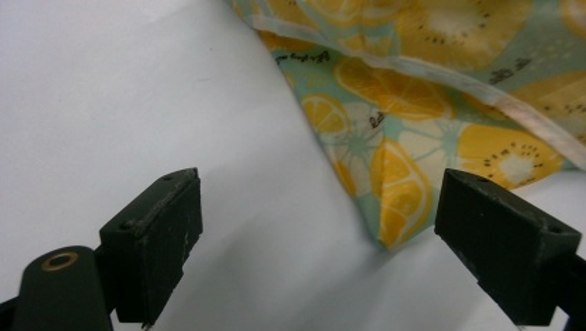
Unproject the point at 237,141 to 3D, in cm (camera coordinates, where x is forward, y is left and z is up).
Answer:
(13.8, 2.6, 1.1)

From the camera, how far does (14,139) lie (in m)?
0.14

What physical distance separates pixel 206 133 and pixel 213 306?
75 mm

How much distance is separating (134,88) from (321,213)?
113 millimetres

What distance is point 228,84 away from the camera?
154mm

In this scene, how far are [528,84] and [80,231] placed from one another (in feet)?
0.59

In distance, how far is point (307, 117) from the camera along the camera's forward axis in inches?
5.66

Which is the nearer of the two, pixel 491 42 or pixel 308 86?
pixel 491 42

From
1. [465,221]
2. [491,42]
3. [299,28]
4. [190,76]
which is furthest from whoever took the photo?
[190,76]

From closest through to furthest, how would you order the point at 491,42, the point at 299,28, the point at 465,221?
the point at 465,221 < the point at 491,42 < the point at 299,28

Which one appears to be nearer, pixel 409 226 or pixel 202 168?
pixel 409 226

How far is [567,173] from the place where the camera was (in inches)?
5.25

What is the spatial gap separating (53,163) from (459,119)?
176mm

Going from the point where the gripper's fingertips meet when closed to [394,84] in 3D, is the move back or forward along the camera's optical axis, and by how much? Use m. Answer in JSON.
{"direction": "forward", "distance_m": 0.028}

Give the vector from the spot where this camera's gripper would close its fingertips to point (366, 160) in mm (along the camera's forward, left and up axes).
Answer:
(2, -19, 9)

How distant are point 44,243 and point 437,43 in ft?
0.55

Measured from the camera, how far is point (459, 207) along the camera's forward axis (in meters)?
0.08

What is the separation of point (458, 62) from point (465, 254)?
0.07 meters

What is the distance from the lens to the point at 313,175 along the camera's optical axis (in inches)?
5.13

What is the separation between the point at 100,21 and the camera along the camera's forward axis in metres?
0.17

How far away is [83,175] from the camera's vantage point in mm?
129

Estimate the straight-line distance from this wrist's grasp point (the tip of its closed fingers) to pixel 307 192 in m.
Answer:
0.01

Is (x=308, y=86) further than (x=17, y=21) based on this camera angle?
No

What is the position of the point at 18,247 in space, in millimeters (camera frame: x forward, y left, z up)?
(115, 105, -32)

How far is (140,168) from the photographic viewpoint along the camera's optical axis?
0.13 metres

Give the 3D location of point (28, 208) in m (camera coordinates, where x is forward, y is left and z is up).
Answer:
(0.122, 0.108, -0.018)

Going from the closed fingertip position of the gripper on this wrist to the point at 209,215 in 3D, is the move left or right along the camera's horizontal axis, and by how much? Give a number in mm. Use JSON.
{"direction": "left", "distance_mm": 44}
